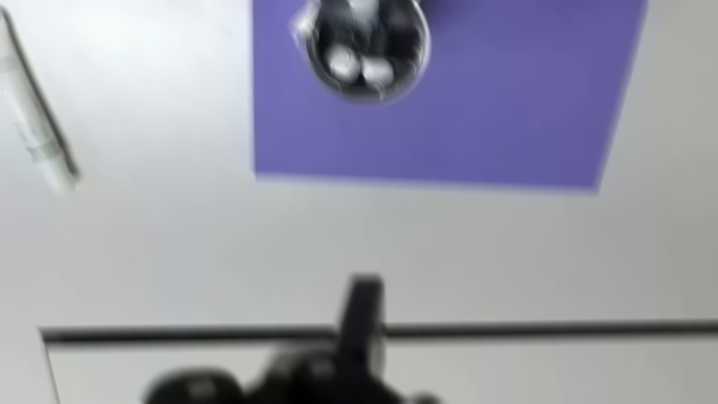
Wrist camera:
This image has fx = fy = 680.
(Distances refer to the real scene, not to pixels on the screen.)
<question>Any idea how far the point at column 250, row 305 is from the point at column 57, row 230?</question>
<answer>184 millimetres</answer>
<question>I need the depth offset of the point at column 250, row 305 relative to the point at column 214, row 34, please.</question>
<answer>132 millimetres</answer>
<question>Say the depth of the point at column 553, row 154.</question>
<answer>622 millimetres</answer>
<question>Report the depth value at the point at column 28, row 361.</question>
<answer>705 millimetres</answer>
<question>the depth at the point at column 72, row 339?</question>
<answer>702 millimetres</answer>
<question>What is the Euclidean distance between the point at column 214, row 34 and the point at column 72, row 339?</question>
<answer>348 millimetres</answer>
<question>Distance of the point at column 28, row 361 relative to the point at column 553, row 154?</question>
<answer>551 millimetres</answer>
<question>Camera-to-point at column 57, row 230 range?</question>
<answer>635 millimetres</answer>
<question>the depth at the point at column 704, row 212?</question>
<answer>667 millimetres</answer>
